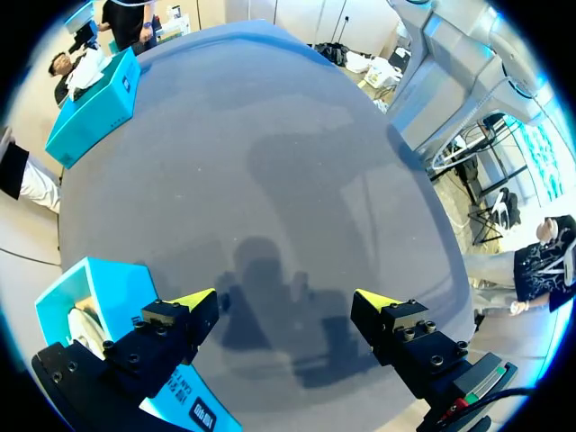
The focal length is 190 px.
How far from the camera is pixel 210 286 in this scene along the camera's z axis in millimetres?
265

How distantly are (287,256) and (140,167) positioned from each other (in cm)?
34.7

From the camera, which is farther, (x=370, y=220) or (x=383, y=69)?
(x=383, y=69)

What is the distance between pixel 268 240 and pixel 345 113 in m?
0.350

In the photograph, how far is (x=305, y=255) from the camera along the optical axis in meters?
0.296

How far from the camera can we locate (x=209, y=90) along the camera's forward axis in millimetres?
374

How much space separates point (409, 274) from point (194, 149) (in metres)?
0.486

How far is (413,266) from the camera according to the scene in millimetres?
313

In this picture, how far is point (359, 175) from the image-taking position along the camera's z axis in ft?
1.142

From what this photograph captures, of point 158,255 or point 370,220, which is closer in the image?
point 158,255

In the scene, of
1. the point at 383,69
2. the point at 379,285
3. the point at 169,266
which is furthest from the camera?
the point at 383,69

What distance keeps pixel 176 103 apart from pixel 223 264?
0.413m

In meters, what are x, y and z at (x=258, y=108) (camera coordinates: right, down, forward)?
(-0.061, -0.248, 0.367)

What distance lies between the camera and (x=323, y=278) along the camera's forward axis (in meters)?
0.289

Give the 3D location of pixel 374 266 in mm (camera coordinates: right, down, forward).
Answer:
(156, 82, 304)

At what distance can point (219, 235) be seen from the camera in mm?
288

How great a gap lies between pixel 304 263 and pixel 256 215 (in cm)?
10.8

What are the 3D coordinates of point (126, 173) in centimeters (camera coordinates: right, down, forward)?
(-34.5, -10.1, 29.3)

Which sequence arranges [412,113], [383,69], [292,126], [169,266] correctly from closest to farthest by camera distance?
[169,266], [292,126], [412,113], [383,69]

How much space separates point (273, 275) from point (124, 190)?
346 mm

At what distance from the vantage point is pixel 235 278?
0.898 feet

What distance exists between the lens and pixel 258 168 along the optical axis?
0.326 meters

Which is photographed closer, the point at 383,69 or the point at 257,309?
the point at 257,309
